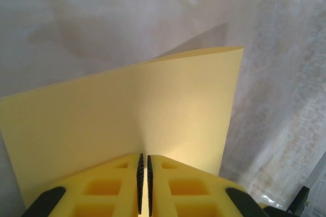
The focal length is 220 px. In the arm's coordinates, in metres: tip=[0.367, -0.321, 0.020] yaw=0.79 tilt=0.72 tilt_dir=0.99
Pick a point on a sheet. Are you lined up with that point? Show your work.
Sheet: pixel (136, 111)
Where the gripper would land if lowered straight down: (142, 162)
Error right in the image ≈ -0.004 m
Error up in the image ≈ 0.027 m
Image right, in the arm's axes = (cos(yaw), sin(yaw)) = (cos(0.79), sin(0.79)) = (0.704, 0.710)
Image up, in the arm's axes = (-sin(yaw), cos(yaw)) = (-0.710, 0.704)
Move = error right · image right + error up · image up = -0.004 · (0.704, 0.710) + 0.027 · (-0.710, 0.704) = (-0.022, 0.016) m
Target = tip + move = (0.367, -0.321) + (-0.022, 0.016) = (0.345, -0.305) m
Distance to move = √((-0.022)² + 0.016²) = 0.027 m
Lined up (within 0.02 m)? 0.027 ≥ 0.02, so no
